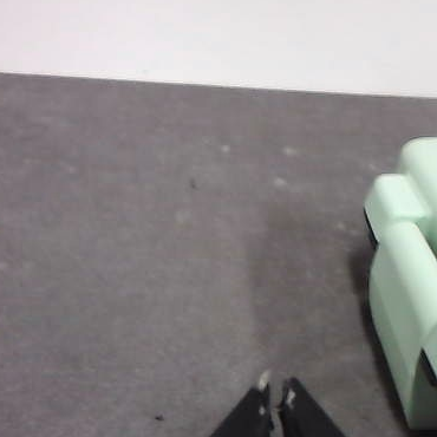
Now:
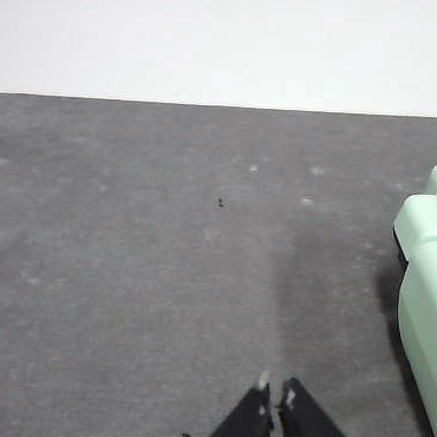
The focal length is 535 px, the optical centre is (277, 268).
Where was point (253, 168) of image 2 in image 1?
[225, 148]
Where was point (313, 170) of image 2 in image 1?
[285, 151]
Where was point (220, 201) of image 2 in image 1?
[192, 182]
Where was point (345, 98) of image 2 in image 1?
[318, 77]
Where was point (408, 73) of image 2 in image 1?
[380, 52]
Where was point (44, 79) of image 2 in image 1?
[8, 56]
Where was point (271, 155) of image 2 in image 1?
[243, 135]
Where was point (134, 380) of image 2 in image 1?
[105, 365]
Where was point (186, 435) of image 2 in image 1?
[159, 418]
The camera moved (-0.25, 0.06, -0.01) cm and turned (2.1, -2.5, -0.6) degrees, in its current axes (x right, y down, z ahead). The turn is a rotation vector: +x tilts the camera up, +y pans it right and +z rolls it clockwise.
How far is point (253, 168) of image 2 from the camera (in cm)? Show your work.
Same point in image 1: (225, 148)
Lens distortion: small
With the camera's turn undone = (225, 148) rotated by (-2.1, 2.5, 0.6) degrees = (250, 168)
Disparity in x = 250 − 253 = -3 px, too small to triangulate
Estimated depth ≈ 52.3 cm
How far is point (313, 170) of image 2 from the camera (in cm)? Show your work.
Same point in image 1: (285, 151)
Lens distortion: small
With the camera's turn undone = (285, 151) rotated by (-2.1, 2.5, 0.6) degrees = (309, 171)
Disparity in x = 309 − 313 = -4 px, too small to triangulate
Estimated depth ≈ 52.9 cm
